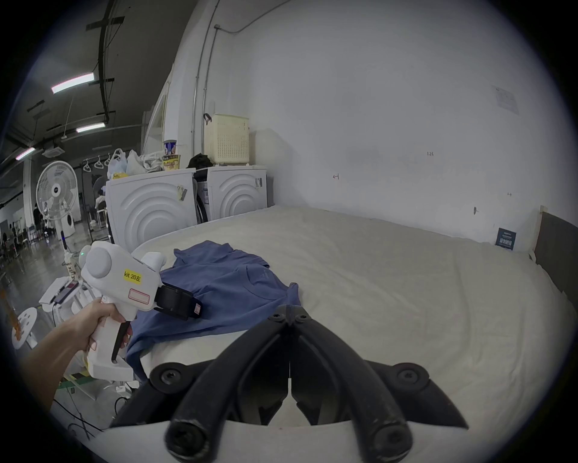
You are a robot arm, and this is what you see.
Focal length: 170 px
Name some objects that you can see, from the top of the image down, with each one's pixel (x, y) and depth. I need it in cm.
- beige plastic basket: [226, 137]; 126.5 cm
- black cloth: [200, 161]; 117.9 cm
- white washing machine: [226, 191]; 113.4 cm
- blue shirt: [237, 290]; 33.9 cm

